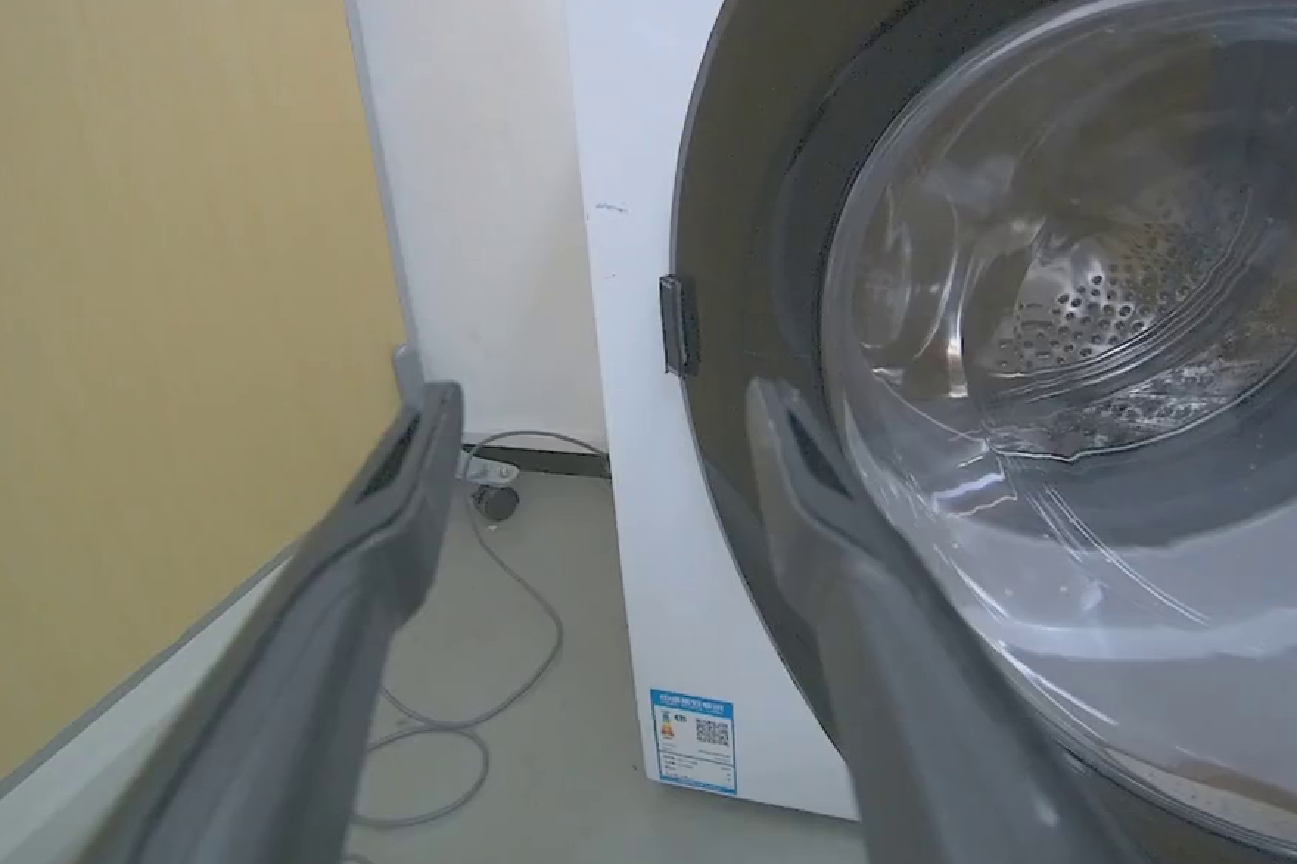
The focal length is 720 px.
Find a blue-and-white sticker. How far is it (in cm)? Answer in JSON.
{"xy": [694, 729], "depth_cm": 59.2}
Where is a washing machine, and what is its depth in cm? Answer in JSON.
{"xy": [1075, 129], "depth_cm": 37.6}
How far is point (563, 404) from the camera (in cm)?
117.9
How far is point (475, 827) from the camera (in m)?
0.65
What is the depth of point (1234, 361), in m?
0.42
